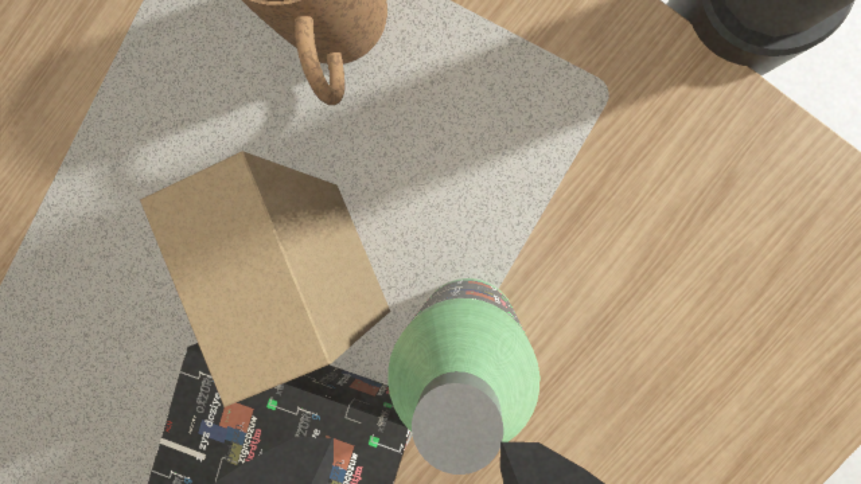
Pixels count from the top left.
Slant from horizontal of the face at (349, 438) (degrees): 0
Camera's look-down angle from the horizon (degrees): 84
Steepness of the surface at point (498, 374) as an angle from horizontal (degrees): 59
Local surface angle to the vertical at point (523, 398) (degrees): 31
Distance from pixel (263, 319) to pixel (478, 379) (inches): 3.8
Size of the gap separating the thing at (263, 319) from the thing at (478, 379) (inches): 0.9
